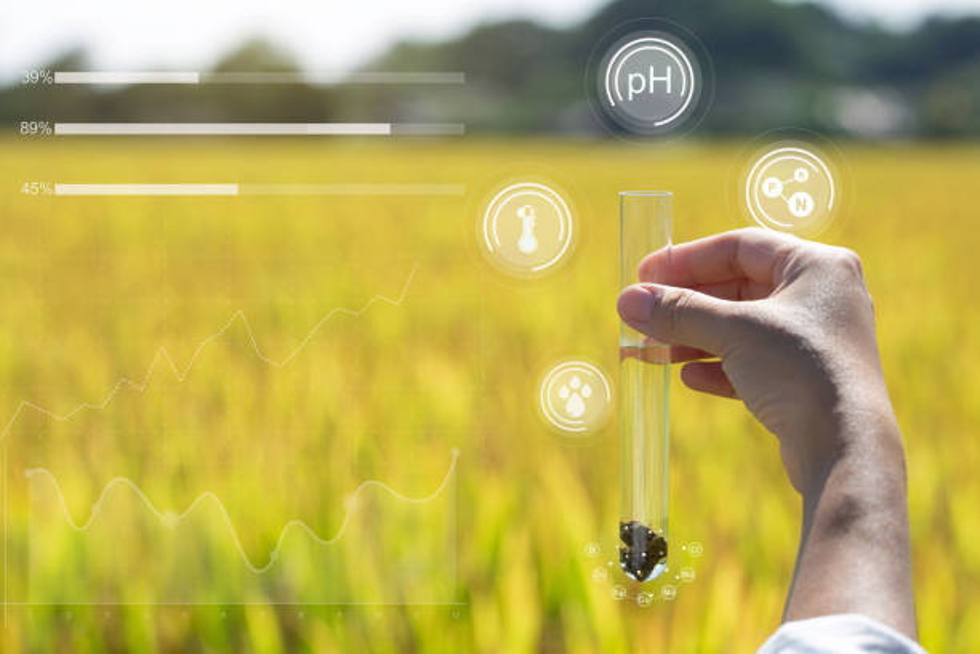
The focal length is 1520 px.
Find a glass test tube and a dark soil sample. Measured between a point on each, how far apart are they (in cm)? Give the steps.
Glass test tube: at (642, 396), depth ≈ 59.5 cm
Dark soil sample: at (641, 550), depth ≈ 60.5 cm
Offset across the image ≈ 6.2 cm
Depth offset = 60.5 - 59.5 = 1.0 cm
Straight-line distance = sqrt(offset across the image^2 + depth offset^2) = sqrt(6.2^2 + 1.0^2) = 6.3 cm
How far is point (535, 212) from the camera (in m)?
0.706
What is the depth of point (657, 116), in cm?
66.5
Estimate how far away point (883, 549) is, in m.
0.492
